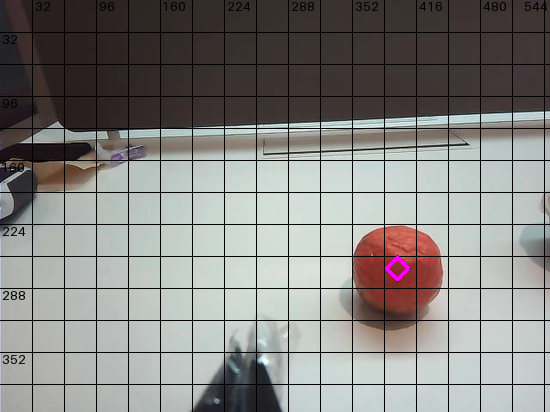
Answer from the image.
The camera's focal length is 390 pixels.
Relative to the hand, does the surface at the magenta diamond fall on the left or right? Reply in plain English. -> Right, I think.
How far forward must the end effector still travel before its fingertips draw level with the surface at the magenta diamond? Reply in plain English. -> I'd say 17.5 centimeters.
